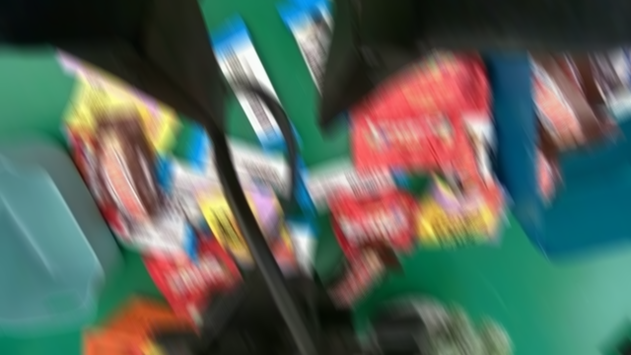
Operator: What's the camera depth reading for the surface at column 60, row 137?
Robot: 26.5 centimeters
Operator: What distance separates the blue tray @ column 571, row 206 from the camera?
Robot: 25.6 centimeters
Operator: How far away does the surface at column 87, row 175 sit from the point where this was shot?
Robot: 27.2 centimeters
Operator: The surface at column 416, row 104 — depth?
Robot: 23.3 centimeters
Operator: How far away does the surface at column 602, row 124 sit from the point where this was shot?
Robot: 21.3 centimeters
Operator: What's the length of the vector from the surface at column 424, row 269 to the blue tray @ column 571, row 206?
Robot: 13.2 centimeters
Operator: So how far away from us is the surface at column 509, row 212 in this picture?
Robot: 28.2 centimeters
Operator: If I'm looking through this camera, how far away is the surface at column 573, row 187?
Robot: 26.9 centimeters
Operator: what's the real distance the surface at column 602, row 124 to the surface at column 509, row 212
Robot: 9.8 centimeters
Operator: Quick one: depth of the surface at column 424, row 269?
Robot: 30.7 centimeters
